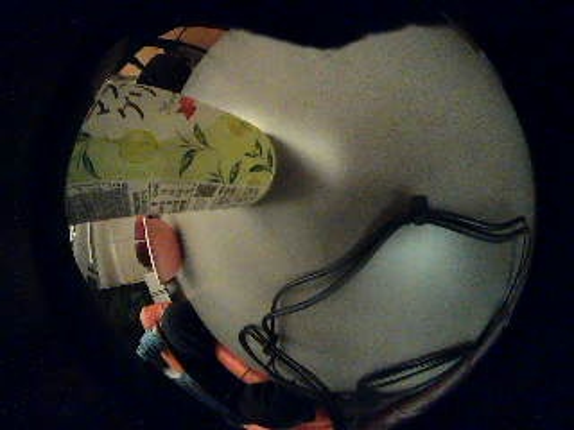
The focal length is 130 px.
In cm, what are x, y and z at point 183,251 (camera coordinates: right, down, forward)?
(-21.1, 8.8, 21.3)

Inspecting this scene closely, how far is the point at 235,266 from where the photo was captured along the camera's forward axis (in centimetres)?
13.5

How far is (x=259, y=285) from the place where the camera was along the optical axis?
0.122 meters

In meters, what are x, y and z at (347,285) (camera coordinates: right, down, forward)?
(0.038, 0.054, 0.080)

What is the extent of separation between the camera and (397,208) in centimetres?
6.4

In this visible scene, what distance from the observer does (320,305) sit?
0.299ft

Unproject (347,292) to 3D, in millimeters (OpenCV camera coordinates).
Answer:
(39, 60, 80)

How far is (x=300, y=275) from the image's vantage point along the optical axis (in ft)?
0.325

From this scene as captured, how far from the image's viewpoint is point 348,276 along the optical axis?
74mm

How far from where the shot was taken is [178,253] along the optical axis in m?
0.206

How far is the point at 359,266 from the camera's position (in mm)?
71

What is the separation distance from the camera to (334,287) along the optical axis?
78 mm
